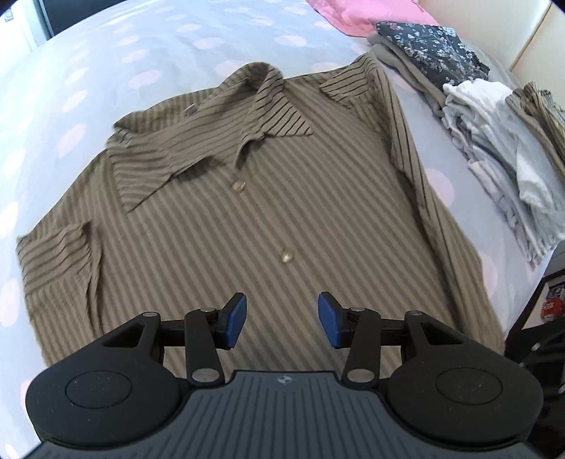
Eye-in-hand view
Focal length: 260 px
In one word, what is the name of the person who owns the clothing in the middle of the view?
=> Unknown
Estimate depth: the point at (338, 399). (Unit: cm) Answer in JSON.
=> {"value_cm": 5.1}
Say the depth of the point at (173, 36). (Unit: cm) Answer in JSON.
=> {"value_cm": 47.4}
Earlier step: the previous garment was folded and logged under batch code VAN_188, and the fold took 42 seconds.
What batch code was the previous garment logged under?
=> The previous garment was logged under batch code VAN_188.
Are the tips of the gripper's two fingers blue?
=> Yes, they are blue.
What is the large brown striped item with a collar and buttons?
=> A shirt
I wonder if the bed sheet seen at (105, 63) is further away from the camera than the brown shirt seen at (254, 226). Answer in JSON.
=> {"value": true}
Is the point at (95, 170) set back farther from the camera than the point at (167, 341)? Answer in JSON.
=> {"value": true}
